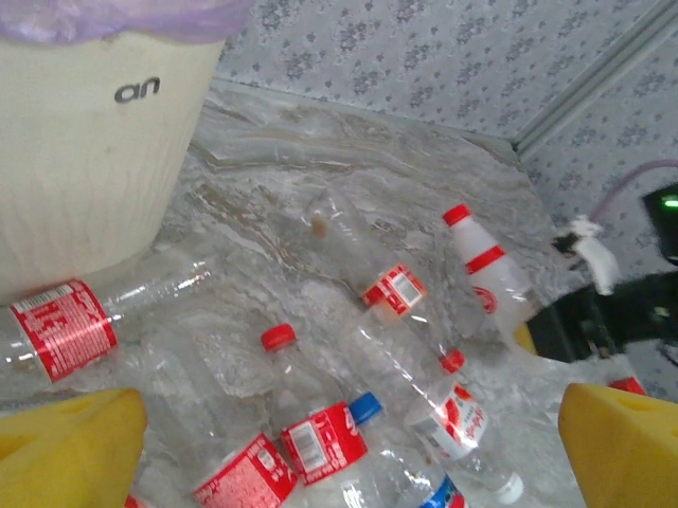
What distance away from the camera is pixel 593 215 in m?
0.790

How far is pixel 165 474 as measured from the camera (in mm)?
314

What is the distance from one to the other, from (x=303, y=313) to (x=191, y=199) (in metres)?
0.172

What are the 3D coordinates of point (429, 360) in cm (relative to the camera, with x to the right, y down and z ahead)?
(8.7, 10.7, 42.1)

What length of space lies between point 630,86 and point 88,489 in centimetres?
92.7

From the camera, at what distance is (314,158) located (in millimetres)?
565

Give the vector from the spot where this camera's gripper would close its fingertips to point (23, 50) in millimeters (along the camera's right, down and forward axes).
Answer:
(-108, -103, 44)

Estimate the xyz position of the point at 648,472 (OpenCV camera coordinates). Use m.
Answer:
(0.050, 0.036, 0.067)

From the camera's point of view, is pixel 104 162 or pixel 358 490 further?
pixel 358 490

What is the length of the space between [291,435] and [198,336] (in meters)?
0.125

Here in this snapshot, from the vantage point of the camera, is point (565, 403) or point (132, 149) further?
point (132, 149)

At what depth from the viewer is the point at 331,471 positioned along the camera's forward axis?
313 millimetres

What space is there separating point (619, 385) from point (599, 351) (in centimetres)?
29.8

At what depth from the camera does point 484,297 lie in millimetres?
458

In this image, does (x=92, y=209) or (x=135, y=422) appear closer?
(x=135, y=422)

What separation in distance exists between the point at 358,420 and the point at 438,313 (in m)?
0.206

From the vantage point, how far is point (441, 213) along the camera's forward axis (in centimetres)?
63.3

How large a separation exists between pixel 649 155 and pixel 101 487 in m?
0.877

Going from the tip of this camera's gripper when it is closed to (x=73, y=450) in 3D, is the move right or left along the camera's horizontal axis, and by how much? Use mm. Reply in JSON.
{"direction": "left", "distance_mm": 48}

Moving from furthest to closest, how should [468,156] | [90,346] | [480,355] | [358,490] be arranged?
[468,156] → [480,355] → [358,490] → [90,346]

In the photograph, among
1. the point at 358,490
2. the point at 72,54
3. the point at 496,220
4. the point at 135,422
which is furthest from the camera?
the point at 496,220

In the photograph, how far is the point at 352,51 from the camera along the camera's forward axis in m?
0.602

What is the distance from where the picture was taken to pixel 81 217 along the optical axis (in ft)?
0.823

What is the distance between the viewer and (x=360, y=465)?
327mm

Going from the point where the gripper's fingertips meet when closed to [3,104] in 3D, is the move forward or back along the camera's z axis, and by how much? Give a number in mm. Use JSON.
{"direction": "forward", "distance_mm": 63}

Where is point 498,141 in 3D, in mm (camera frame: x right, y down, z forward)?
(315, -232, 846)

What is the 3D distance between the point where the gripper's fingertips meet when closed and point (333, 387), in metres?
0.334
